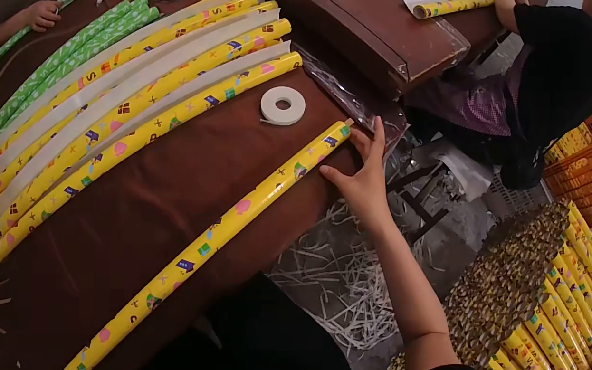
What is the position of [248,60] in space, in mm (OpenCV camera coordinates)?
(-79, -207, 447)

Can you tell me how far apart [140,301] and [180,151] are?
0.728 ft

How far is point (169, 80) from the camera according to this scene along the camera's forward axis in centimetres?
39.5

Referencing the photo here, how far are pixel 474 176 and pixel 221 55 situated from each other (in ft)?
2.614

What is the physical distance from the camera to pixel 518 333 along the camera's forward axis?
38.5 centimetres

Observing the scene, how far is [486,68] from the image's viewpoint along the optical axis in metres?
1.848

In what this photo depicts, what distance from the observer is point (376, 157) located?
0.393 m

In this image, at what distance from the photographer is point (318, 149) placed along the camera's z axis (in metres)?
0.414

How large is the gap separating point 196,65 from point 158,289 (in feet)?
1.075

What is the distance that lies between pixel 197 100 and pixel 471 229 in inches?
56.56

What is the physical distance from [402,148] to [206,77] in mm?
1203

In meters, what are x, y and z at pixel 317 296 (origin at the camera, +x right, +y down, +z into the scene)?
(0.085, 0.441, 1.103)

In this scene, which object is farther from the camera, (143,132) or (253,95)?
(253,95)

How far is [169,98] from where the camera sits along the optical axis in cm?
40.0

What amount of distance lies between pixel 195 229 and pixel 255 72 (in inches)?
10.39

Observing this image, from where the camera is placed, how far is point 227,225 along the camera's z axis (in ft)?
1.171

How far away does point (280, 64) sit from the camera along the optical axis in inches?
18.24

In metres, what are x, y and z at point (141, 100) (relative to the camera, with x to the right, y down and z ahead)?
(-0.233, -0.131, 0.384)

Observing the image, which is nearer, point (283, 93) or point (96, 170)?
point (96, 170)

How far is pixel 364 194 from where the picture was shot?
378mm
